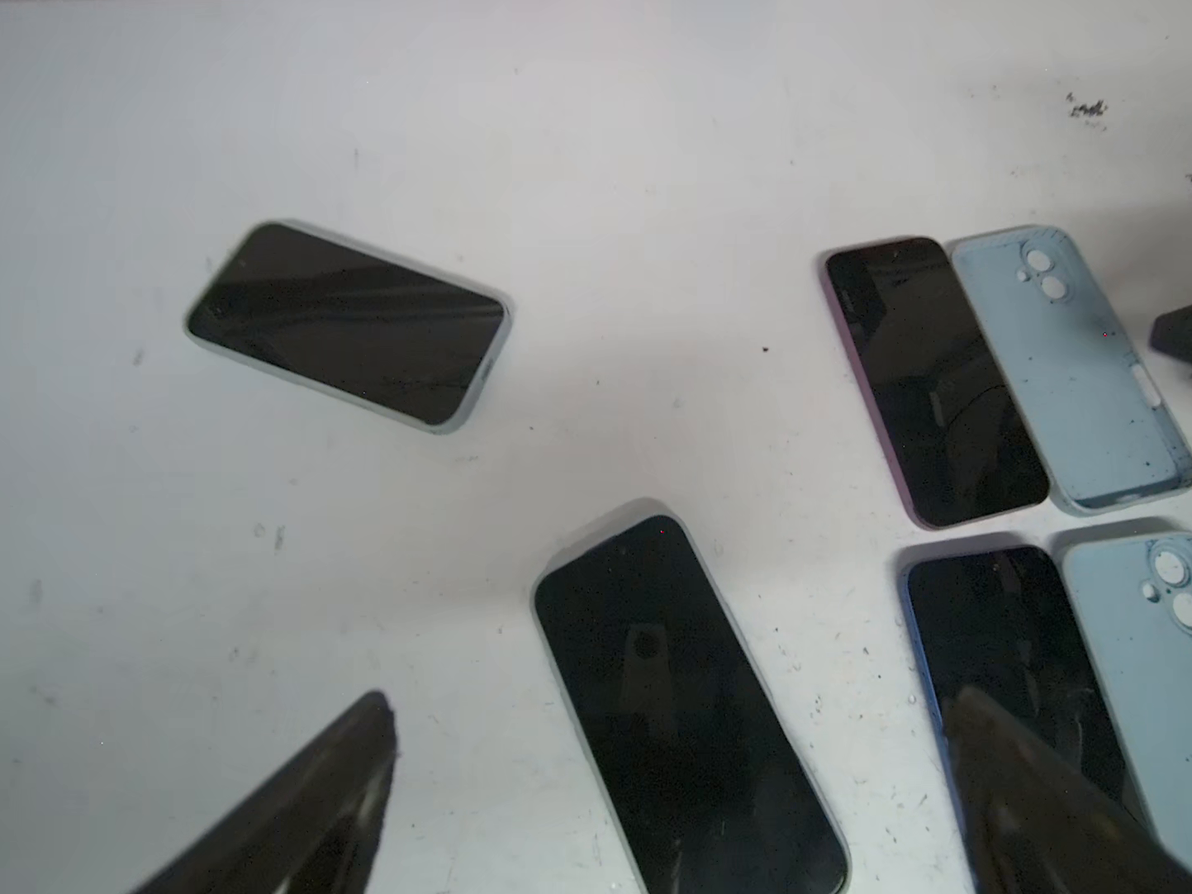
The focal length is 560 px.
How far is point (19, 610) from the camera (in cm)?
23.4
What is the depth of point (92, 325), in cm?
28.6
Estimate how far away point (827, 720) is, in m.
0.23
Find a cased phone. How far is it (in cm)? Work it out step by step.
Pixel: (695, 782)
Edge pixels: (602, 779), (766, 697)
Size in pixels = √((766 - 602)² + (779 - 697)²) = 183 px
Actual size ≈ 7.0 cm
Depth = focal length × actual size / size in pixels = 560 × 7.0 / 183 = 21.4 cm
